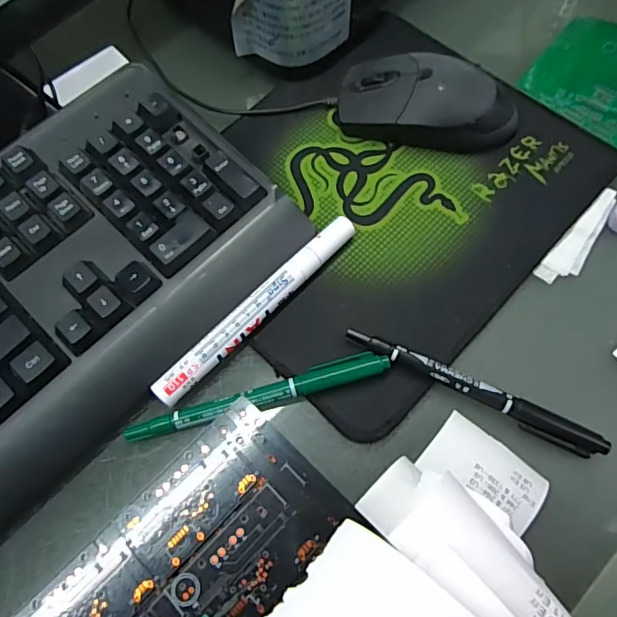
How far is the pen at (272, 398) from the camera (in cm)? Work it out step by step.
Edges: (125, 439), (388, 358)
Real size across the line of sight ≈ 14.3 cm
Size in pixels = sqrt((388 - 125)^2 + (439 - 358)^2) = 275 px
Focal length ≈ 490 px
Distance = focal length * real size / size in pixels = 490 * 14.3 / 275 = 25.5 cm
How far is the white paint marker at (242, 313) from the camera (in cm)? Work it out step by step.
Edges: (159, 398), (351, 221)
Real size across the line of sight ≈ 14.5 cm
Size in pixels = sqrt((351 - 159)^2 + (398 - 221)^2) = 261 px
Distance = focal length * real size / size in pixels = 490 * 14.5 / 261 = 27.2 cm
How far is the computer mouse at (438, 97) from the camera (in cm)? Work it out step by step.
Edges: (339, 90), (518, 117)
Real size across the line of sight ≈ 11.4 cm
Size in pixels = sqrt((518 - 339)^2 + (117 - 90)^2) = 181 px
Distance = focal length * real size / size in pixels = 490 * 11.4 / 181 = 30.9 cm
